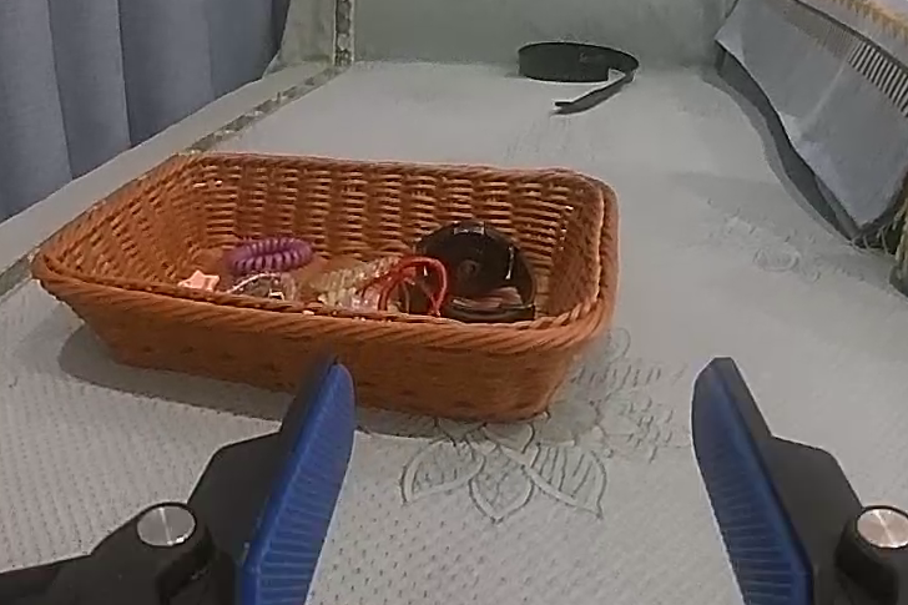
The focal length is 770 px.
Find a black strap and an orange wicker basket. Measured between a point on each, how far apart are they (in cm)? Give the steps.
Black strap: pixel (579, 64), depth: about 114.3 cm
Orange wicker basket: pixel (233, 307), depth: about 30.7 cm
Difference in the image plane: about 31.4 cm
Depth difference = 114.3 - 30.7 = 83.6 cm
Total distance = sqrt(difference in the image plane^2 + depth difference^2) = sqrt(31.4^2 + 83.6^2) = 89.3 cm
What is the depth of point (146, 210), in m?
0.428
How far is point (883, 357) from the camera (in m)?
0.407
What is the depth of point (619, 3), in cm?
122.3
